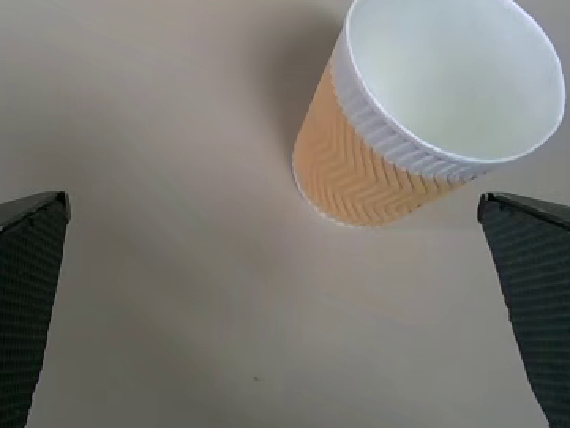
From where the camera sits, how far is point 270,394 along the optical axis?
236mm

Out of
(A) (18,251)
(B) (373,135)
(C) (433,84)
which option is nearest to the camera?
(A) (18,251)

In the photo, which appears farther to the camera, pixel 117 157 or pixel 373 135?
pixel 117 157

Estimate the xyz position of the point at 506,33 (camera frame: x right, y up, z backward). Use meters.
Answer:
(0.075, 0.062, -0.217)

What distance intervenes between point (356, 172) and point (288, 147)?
0.065 m

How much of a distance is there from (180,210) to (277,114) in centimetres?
6.4

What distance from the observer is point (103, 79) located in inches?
10.18

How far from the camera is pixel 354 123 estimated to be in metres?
0.197

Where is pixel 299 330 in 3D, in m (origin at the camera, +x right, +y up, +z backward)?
(0.005, -0.045, -0.247)

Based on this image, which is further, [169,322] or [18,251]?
[169,322]

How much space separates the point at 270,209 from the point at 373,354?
7.0 centimetres

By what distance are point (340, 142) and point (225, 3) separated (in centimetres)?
11.9

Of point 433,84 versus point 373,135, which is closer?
point 373,135

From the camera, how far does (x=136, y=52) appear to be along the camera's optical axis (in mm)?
267

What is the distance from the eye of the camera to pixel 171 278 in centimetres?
23.9

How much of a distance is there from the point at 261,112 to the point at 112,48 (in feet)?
0.235

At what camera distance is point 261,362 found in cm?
23.9

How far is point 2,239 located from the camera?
7.4cm

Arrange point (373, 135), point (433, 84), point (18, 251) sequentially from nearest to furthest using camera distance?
point (18, 251) → point (373, 135) → point (433, 84)

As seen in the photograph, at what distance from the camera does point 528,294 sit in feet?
0.319

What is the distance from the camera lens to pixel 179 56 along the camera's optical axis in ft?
0.894

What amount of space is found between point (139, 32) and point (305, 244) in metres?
0.120

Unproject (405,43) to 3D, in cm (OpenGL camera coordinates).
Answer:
(4.4, 6.3, -23.2)
